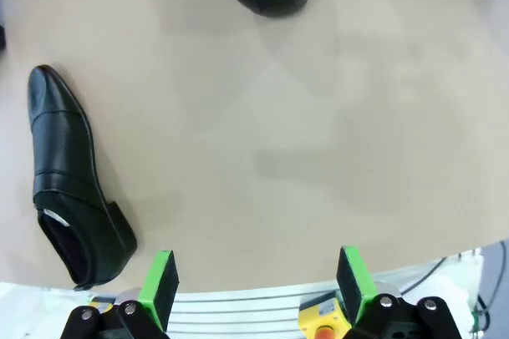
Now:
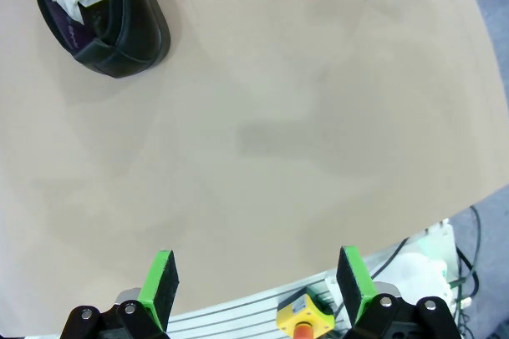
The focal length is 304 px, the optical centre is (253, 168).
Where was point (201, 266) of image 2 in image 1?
[261, 242]
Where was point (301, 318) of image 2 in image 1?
[325, 321]
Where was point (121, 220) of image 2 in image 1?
[187, 172]
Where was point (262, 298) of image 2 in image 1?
[286, 294]
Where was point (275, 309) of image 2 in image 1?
[297, 308]
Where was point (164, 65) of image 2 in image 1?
[293, 21]
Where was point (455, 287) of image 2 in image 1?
[474, 318]
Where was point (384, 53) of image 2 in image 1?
[488, 74]
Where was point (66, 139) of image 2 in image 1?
[149, 70]
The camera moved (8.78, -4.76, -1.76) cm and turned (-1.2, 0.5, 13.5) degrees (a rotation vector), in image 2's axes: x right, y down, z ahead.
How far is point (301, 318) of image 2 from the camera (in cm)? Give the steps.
Same point in image 1: (325, 321)
Lens distortion: too large to triangulate
Depth by eye ≈ 46.6 cm
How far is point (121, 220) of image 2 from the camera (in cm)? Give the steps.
Same point in image 1: (187, 172)
Lens distortion: too large to triangulate
Depth by eye ≈ 34.1 cm
